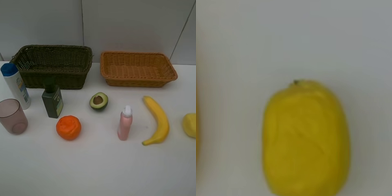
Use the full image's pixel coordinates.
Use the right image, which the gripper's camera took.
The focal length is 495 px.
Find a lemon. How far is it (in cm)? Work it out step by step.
Location: (306, 145)
Opposite edges: (262, 145), (350, 145)
Size in pixels = 350 − 262 = 88 px
True size ≈ 5.6 cm
Depth = focal length × true size ÷ size in pixels = 495 × 5.6 ÷ 88 = 31.5 cm
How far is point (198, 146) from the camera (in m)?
0.37
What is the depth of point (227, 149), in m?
0.37
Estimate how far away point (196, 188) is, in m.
0.36
